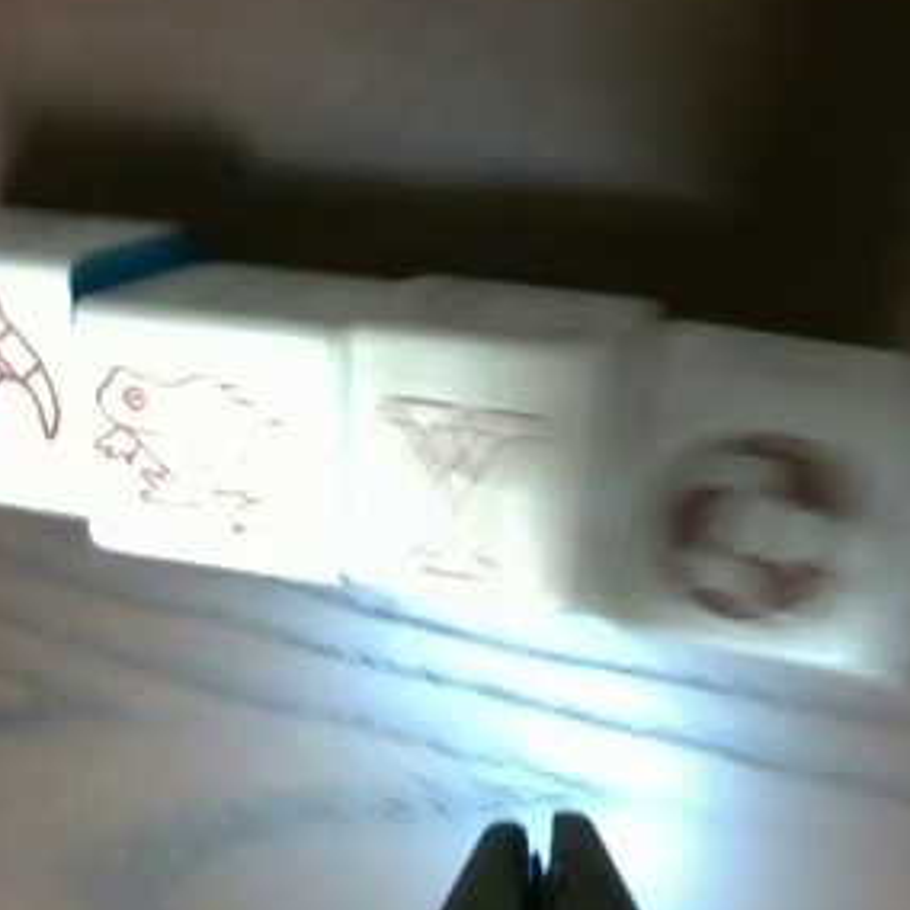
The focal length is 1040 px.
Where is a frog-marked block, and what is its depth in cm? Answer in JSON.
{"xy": [213, 386], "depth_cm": 11.1}
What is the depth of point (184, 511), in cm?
11.7
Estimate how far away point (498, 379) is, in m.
0.105
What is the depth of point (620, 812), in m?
0.156
